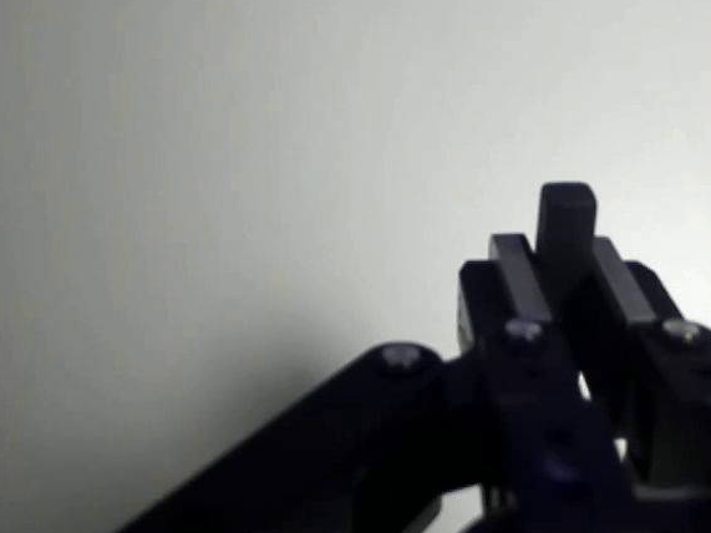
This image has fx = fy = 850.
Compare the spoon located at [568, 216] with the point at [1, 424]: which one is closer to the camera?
spoon located at [568, 216]
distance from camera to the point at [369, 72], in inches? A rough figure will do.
12
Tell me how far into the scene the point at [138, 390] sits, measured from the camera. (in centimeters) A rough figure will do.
28
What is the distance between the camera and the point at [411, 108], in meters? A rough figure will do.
0.29
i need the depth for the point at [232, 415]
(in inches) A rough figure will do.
11
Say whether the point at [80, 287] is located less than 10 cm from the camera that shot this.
No.
